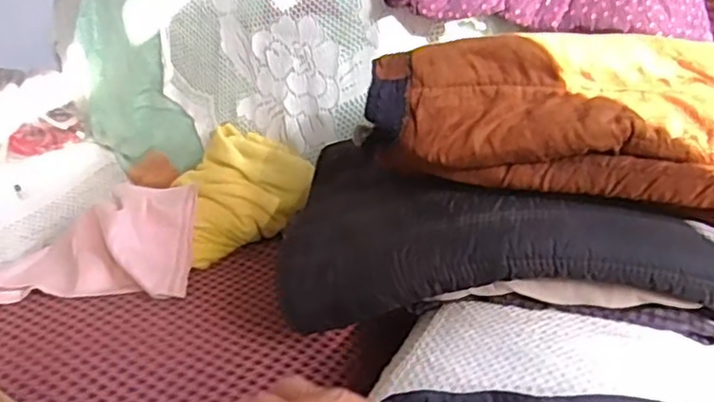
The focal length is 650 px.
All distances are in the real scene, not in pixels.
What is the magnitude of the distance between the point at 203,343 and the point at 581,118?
0.519 m

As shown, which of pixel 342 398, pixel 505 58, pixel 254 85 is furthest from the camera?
pixel 254 85

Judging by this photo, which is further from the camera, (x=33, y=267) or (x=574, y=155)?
(x=33, y=267)

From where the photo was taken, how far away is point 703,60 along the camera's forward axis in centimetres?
63.6

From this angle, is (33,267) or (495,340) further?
(33,267)

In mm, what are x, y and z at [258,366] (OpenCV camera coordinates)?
(-110, 190, 772)

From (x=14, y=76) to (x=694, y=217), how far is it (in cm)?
112.7

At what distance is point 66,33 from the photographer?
48.62 inches

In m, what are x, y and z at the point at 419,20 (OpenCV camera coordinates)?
(0.086, -0.246, 0.881)

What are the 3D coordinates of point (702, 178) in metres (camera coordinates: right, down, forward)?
(0.291, -0.019, 0.525)

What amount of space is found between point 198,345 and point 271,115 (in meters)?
0.395

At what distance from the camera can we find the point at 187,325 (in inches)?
33.33

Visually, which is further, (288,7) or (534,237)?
(288,7)

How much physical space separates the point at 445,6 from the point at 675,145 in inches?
15.01

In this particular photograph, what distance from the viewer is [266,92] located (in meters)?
1.043

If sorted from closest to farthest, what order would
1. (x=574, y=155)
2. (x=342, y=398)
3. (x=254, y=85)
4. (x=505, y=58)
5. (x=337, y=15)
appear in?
1. (x=342, y=398)
2. (x=574, y=155)
3. (x=505, y=58)
4. (x=337, y=15)
5. (x=254, y=85)

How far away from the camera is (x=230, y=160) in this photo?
3.394ft

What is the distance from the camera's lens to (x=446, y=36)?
85.4cm

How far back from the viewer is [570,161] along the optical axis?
0.582m

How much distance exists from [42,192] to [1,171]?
0.222 ft

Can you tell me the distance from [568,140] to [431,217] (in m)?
0.156

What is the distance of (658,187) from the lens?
541 mm

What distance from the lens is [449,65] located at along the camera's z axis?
25.22 inches
